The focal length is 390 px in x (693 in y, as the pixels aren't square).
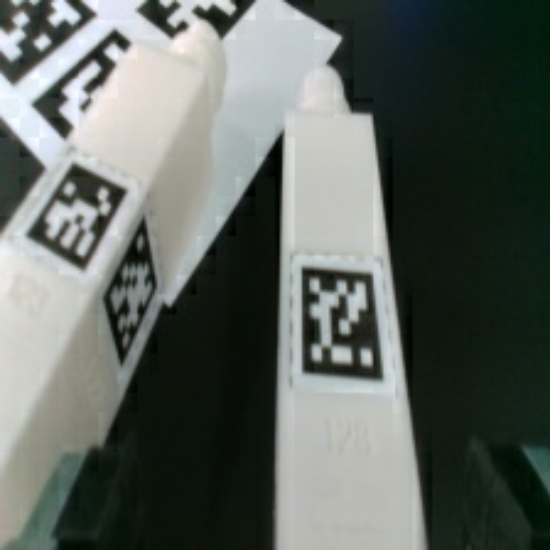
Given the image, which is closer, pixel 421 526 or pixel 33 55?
pixel 421 526

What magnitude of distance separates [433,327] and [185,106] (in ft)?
0.322

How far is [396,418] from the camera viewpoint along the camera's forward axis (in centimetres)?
9.1

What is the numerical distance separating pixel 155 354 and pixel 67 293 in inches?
1.36

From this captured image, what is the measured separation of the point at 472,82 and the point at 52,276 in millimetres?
197

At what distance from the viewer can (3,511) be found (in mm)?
83

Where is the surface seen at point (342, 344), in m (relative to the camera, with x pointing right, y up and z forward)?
(0.016, -0.011, 0.099)

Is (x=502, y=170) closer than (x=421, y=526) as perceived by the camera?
No

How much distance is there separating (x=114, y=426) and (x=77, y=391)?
2.0 centimetres

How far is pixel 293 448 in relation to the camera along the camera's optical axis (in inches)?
3.45

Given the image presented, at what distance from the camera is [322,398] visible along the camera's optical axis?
9.3 cm

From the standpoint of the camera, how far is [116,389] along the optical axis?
0.390ft

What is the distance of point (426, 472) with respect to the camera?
119 millimetres

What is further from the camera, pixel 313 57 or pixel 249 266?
pixel 313 57

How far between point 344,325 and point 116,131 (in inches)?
3.22

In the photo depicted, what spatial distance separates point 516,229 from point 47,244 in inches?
6.77

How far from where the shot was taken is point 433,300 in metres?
0.145

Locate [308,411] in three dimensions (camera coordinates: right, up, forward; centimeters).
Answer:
(0.7, -1.9, 9.1)

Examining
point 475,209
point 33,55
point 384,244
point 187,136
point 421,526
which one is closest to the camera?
point 421,526

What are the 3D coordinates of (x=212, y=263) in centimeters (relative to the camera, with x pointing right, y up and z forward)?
(-2.5, 0.1, 14.7)

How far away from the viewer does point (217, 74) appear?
16.2cm

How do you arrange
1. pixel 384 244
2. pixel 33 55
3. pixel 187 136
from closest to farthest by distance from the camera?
pixel 384 244 < pixel 187 136 < pixel 33 55

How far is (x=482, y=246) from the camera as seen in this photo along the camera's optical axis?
158 millimetres
